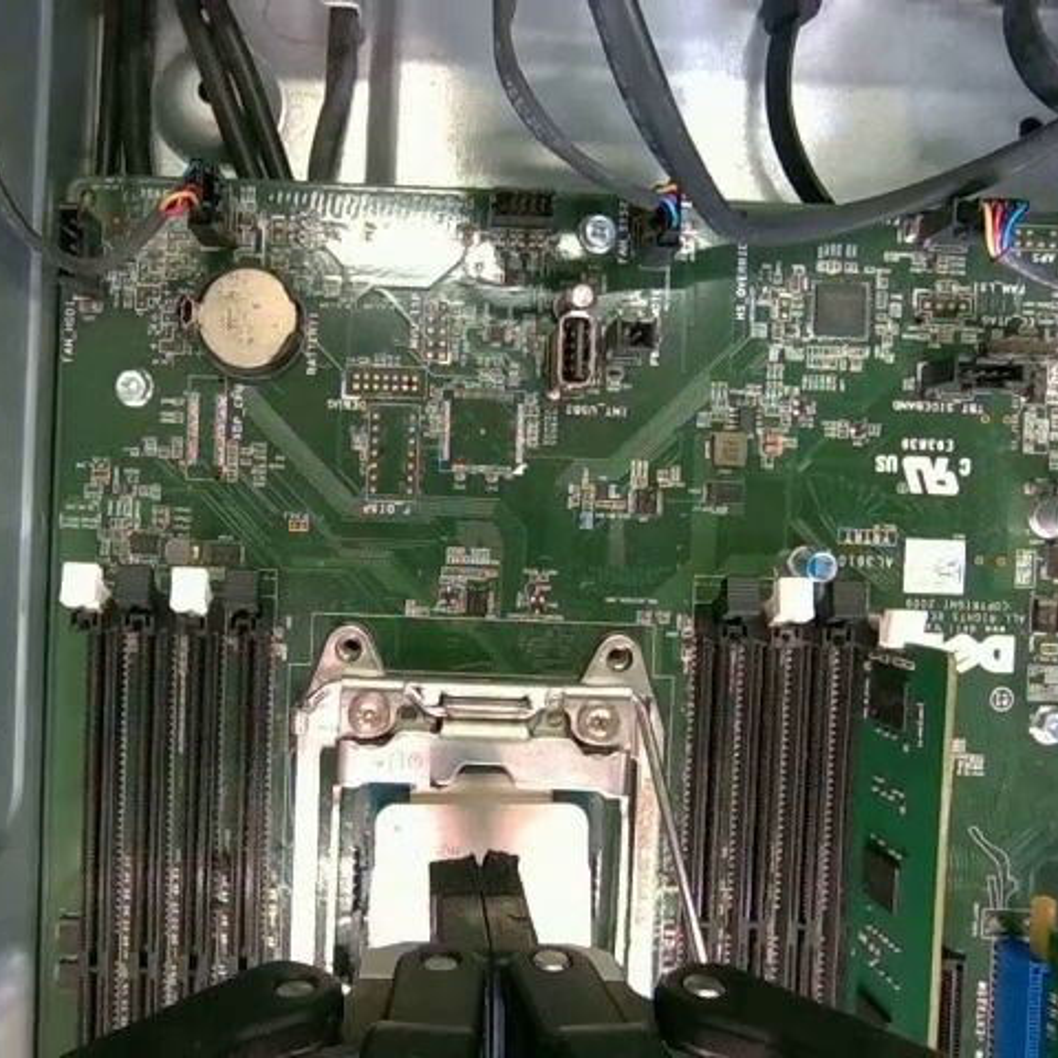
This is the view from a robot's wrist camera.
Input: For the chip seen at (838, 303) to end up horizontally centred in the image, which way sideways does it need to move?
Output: left
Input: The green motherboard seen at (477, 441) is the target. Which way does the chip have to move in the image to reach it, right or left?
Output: left
